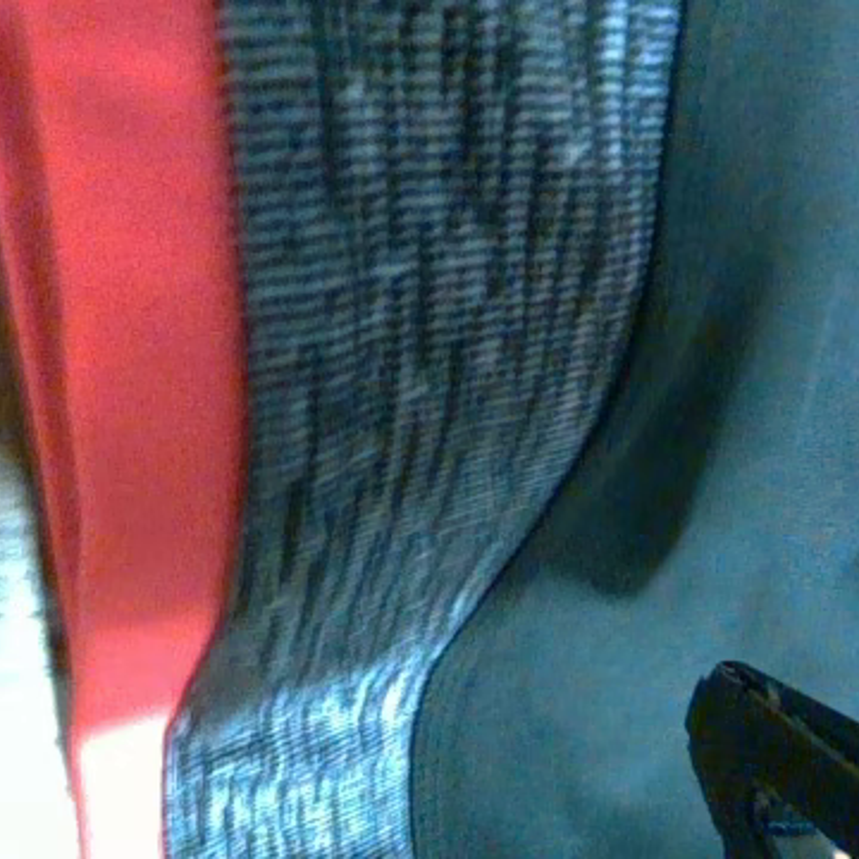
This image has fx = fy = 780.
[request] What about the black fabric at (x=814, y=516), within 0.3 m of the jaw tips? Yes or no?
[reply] Yes.
